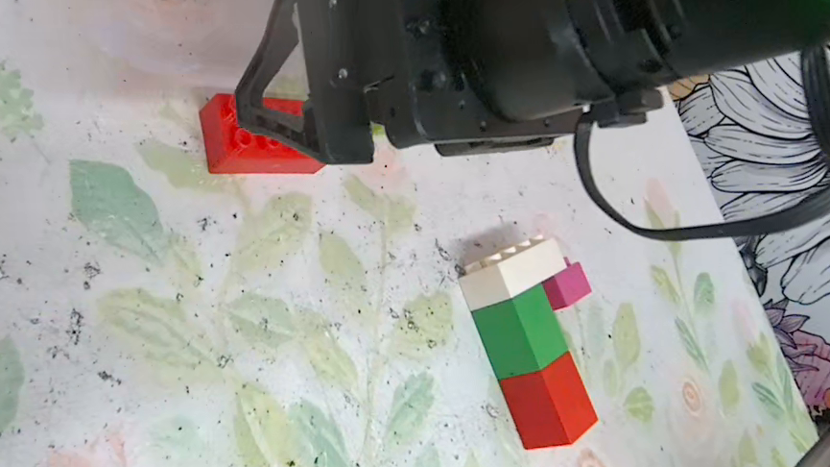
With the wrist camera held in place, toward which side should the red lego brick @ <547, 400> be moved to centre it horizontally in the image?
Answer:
left
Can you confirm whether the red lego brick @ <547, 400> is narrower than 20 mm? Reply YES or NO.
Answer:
NO
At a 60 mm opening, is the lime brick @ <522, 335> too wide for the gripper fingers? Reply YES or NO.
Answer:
NO
